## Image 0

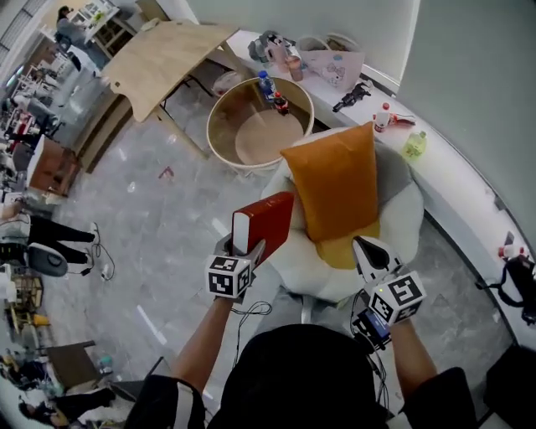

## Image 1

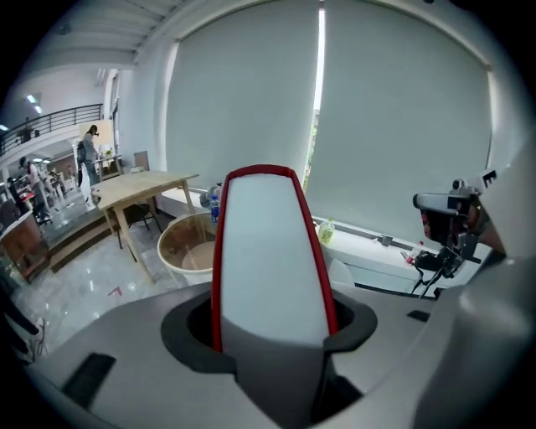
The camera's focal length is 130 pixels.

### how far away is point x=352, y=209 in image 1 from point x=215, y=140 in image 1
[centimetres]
135.0

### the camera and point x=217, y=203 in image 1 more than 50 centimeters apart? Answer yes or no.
Yes

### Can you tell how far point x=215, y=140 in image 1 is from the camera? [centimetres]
104.8

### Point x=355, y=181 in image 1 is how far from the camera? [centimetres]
78.3

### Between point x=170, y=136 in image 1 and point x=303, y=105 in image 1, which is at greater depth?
point x=170, y=136 in image 1

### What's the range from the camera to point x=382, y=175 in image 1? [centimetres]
69.2

